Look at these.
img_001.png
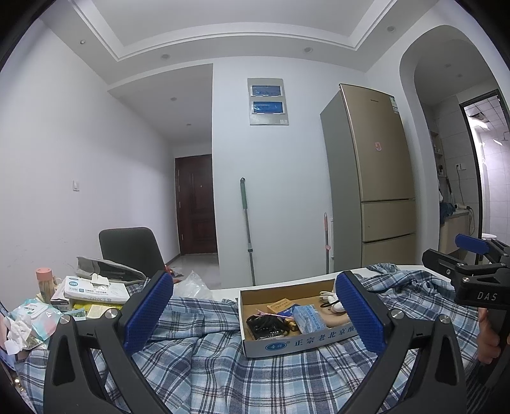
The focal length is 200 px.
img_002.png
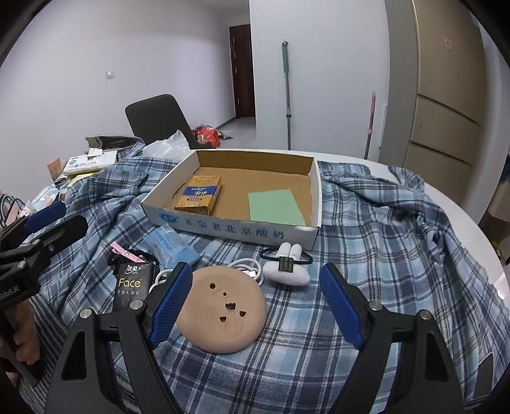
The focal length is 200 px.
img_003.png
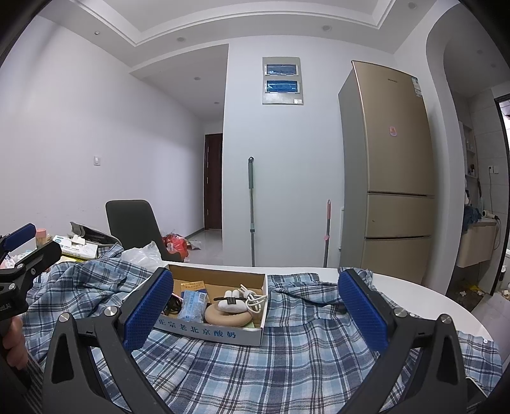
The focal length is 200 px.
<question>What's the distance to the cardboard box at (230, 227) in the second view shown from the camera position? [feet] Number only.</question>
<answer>0.8</answer>
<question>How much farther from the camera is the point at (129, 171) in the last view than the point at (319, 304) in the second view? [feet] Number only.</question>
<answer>5.9</answer>
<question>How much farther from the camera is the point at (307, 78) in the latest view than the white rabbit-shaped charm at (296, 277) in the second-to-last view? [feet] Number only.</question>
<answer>3.8</answer>
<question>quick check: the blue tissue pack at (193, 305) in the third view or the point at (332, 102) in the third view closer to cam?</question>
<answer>blue tissue pack at (193, 305) in the third view</answer>
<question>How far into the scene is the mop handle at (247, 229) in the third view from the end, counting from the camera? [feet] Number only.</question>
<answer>5.0</answer>
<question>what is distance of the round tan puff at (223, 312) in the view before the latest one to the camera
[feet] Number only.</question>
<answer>0.5</answer>
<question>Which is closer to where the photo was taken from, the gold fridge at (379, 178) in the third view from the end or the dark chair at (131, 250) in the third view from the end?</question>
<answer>dark chair</answer>
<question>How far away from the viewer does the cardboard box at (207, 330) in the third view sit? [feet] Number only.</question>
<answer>0.8</answer>
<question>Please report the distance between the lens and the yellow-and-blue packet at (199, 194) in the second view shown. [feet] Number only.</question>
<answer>1.0</answer>
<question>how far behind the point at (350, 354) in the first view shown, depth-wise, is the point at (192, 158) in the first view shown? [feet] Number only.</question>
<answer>12.7</answer>
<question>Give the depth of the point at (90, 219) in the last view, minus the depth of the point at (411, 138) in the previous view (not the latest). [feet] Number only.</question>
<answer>2.4</answer>
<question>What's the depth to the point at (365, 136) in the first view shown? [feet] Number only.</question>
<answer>3.4</answer>
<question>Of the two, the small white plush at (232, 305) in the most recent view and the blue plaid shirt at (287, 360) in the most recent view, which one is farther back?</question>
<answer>small white plush</answer>
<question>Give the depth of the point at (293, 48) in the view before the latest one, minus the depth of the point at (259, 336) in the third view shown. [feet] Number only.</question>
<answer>2.3</answer>
